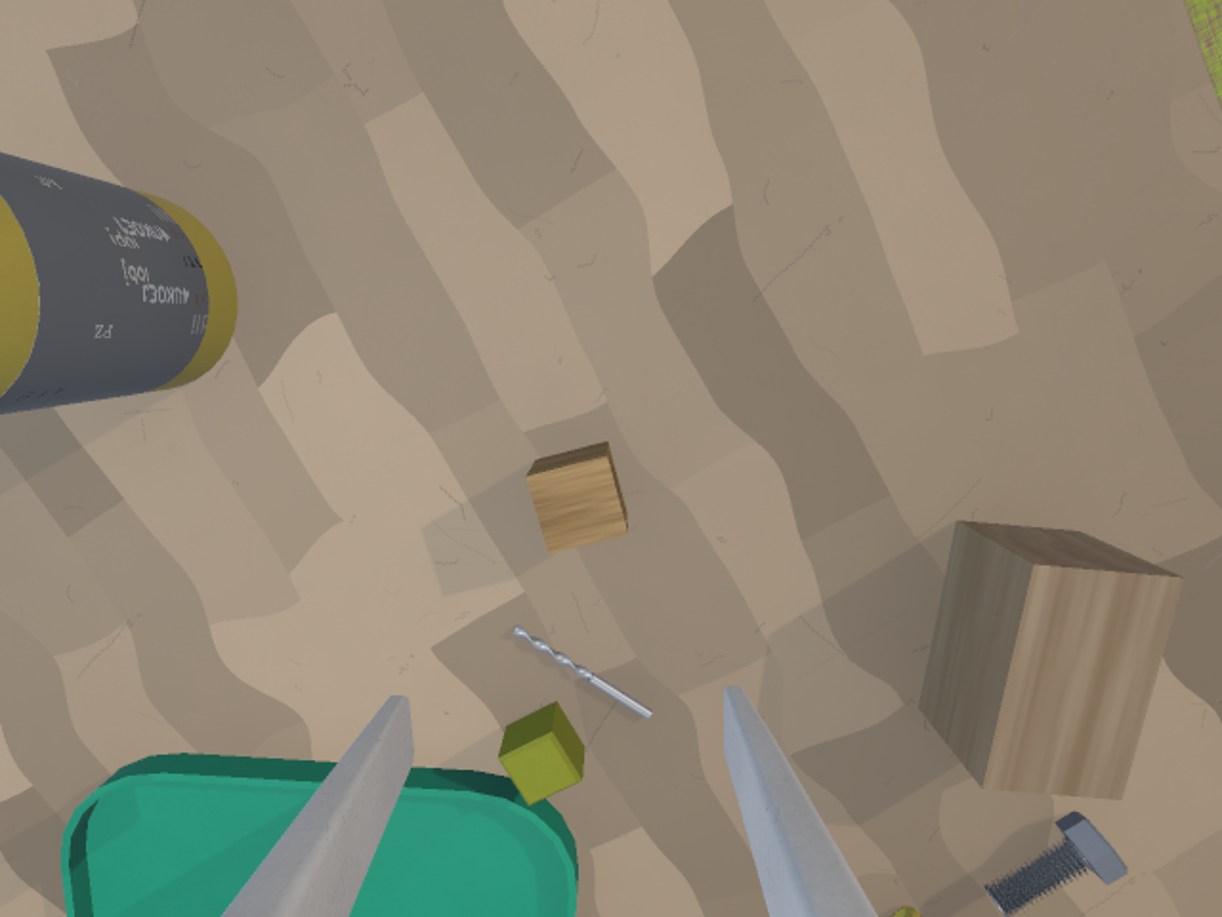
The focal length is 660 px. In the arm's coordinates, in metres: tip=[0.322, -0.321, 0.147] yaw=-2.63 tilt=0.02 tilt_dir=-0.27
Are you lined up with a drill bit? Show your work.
Drill bit: at (587, 675)
Going straight down, the gripper lands at: (583, 589)
Gap right in the image ~ 0.000 m
Gap up in the image ~ -0.030 m
Image right, in the arm's axes = (cos(yaw), sin(yaw)) = (cos(-2.63), sin(-2.63)) = (-0.872, -0.490)
Image up, in the arm's axes = (-sin(yaw), cos(yaw)) = (0.490, -0.872)
Move = gap right * image right + gap up * image up = 0.000 * (-0.872, -0.490) + (-0.030) * (0.490, -0.872) = (-0.015, 0.026) m
New position = tip + move = (0.322, -0.321) + (-0.015, 0.026) = (0.307, -0.295) m
Length of the move = sqrt((-0.015)**2 + 0.026**2) = 0.030 m
Lined up (within 0.02 m)? 0.030 >= 0.02, so no
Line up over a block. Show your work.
Block: at (1045, 658)
Going straight down, the gripper lands at: (583, 589)
Gap right in the image ~ 0.130 m
Gap up in the image ~ -0.006 m
Image right, in the arm's axes = (cos(yaw), sin(yaw)) = (cos(-2.63), sin(-2.63)) = (-0.872, -0.490)
Image up, in the arm's axes = (-sin(yaw), cos(yaw)) = (0.490, -0.872)
Move = gap right * image right + gap up * image up = 0.130 * (-0.872, -0.490) + (-0.006) * (0.490, -0.872) = (-0.116, -0.058) m
New position = tip + move = (0.322, -0.321) + (-0.116, -0.058) = (0.206, -0.379) m
Length of the move = sqrt((-0.116)**2 + (-0.058)**2) = 0.130 m
Lined up before the move (within 0.02 m)? 0.130 >= 0.02, so no
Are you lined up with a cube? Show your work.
Cube: at (577, 497)
Going straight down, the gripper lands at: (583, 589)
Gap right in the image ~ 0.001 m
Gap up in the image ~ 0.038 m
Image right, in the arm's axes = (cos(yaw), sin(yaw)) = (cos(-2.63), sin(-2.63)) = (-0.872, -0.490)
Image up, in the arm's axes = (-sin(yaw), cos(yaw)) = (0.490, -0.872)
Move = gap right * image right + gap up * image up = 0.001 * (-0.872, -0.490) + 0.038 * (0.490, -0.872) = (0.018, -0.034) m
New position = tip + move = (0.322, -0.321) + (0.018, -0.034) = (0.340, -0.355) m
Length of the move = sqrt(0.018**2 + (-0.034)**2) = 0.038 m
Lined up (within 0.02 m)? 0.038 >= 0.02, so no
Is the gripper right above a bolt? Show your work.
Bolt: at (1060, 864)
Going straight down, the gripper lands at: (583, 589)
Gap right in the image ~ 0.162 m
Gap up in the image ~ -0.099 m
Image right, in the arm's axes = (cos(yaw), sin(yaw)) = (cos(-2.63), sin(-2.63)) = (-0.872, -0.490)
Image up, in the arm's axes = (-sin(yaw), cos(yaw)) = (0.490, -0.872)
Move = gap right * image right + gap up * image up = 0.162 * (-0.872, -0.490) + (-0.099) * (0.490, -0.872) = (-0.190, 0.007) m
New position = tip + move = (0.322, -0.321) + (-0.190, 0.007) = (0.132, -0.314) m
Length of the move = sqrt((-0.190)**2 + 0.007**2) = 0.190 m
Lined up (within 0.02 m)? 0.190 >= 0.02, so no
